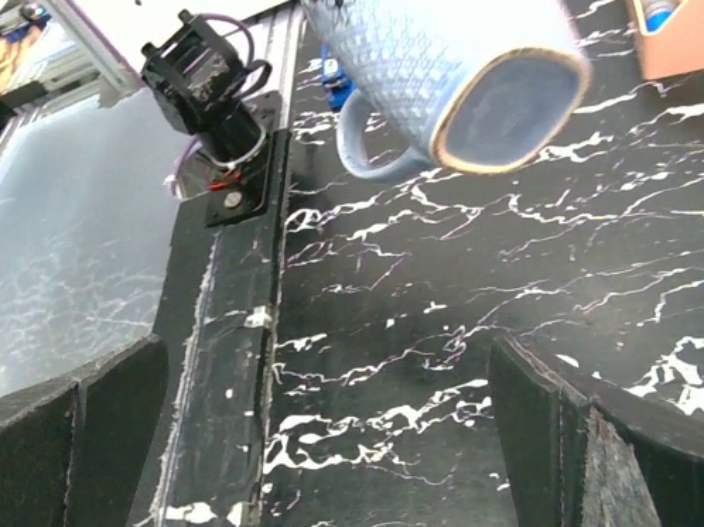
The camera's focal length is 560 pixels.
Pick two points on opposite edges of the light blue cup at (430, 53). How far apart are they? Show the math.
Real span: about 6.8 cm
Endpoints: (341, 61), (576, 42)
Apparent span = sqrt((576 - 341)^2 + (61 - 42)^2) = 236 px
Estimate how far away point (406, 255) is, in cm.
44.0
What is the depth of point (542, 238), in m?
0.40
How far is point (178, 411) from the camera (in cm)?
43.9
